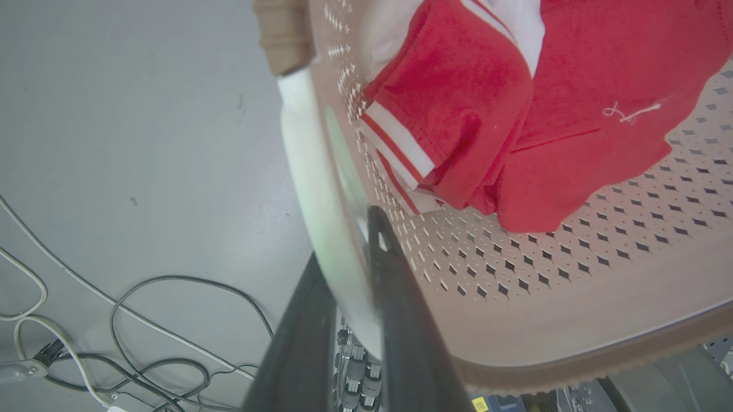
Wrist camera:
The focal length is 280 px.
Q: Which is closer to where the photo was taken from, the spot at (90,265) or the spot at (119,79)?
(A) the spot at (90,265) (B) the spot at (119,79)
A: (B) the spot at (119,79)
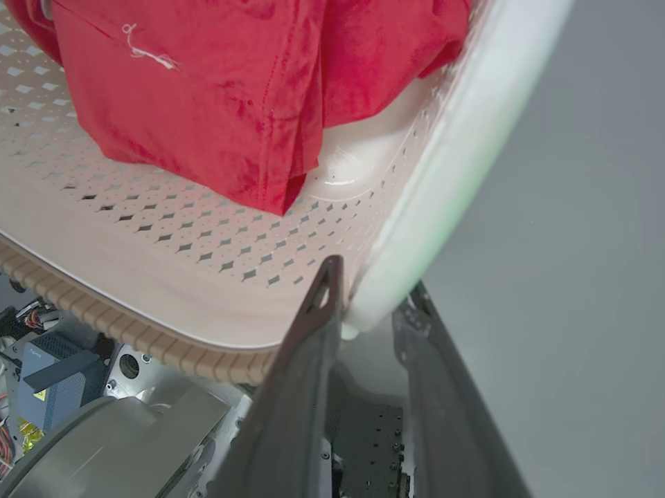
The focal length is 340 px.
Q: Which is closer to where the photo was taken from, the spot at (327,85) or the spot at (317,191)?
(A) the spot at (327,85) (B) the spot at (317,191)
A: (A) the spot at (327,85)
